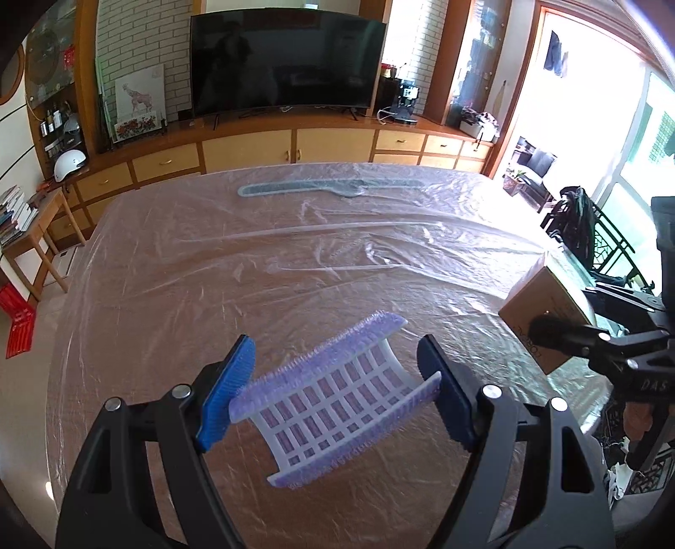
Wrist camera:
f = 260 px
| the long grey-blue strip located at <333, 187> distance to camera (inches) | 13 |
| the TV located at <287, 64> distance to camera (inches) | 47 |
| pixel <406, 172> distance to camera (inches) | 15 |
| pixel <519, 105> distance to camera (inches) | 62 |
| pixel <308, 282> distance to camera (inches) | 8 |
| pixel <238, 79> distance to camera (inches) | 45 |
